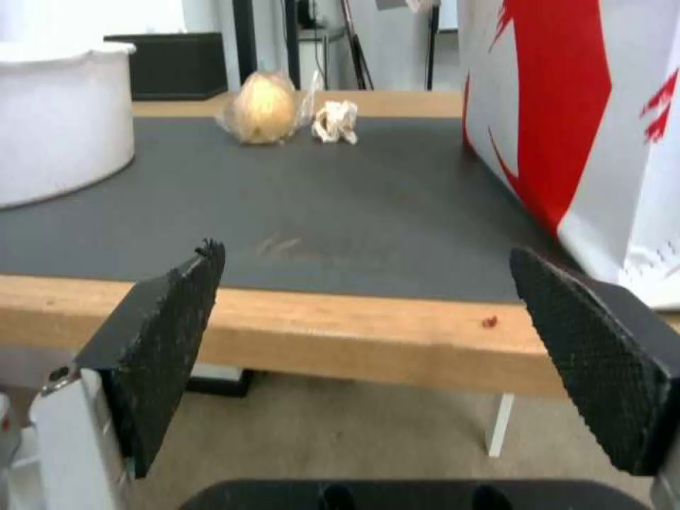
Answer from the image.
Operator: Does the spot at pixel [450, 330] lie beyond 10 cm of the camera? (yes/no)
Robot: Yes
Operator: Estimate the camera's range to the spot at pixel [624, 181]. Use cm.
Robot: 17 cm
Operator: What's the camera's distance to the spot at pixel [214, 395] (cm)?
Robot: 115 cm
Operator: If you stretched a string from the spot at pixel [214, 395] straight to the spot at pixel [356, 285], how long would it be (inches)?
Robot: 42 in
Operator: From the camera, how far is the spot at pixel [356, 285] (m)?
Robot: 0.23 m
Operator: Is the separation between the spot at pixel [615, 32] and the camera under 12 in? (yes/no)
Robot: Yes
